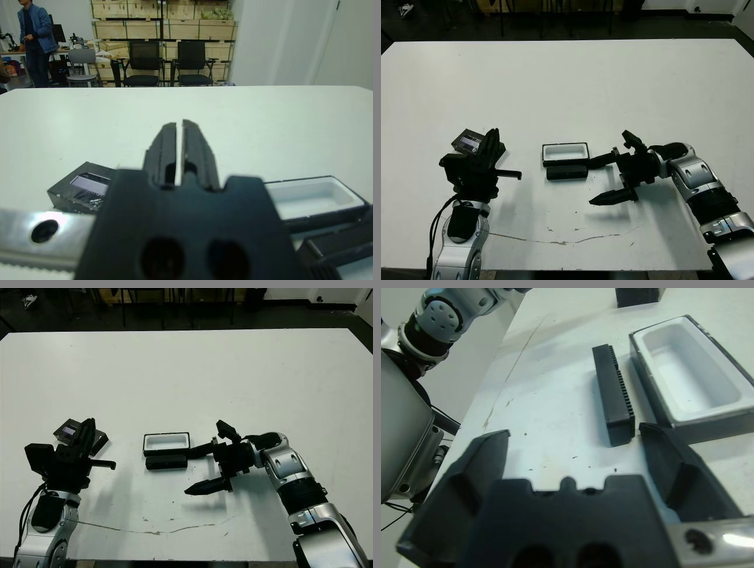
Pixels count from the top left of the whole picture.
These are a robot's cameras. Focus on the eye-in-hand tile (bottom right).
Depth to the box at (687, 375), please. Give it in mm.
129
please estimate depth for the spot at (580, 305)
Give it in mm.
280
Along the viewing direction, how far away is the spot at (431, 321) (mm)?
202
Tell me if the spot at (508, 371) is farther away than the spot at (479, 300). True or false?
true
Quick check: how far is the spot at (567, 446) from the box at (687, 375) (mm)?
106
From where this photo was taken, how far away is the spot at (744, 302) (mm)?
156
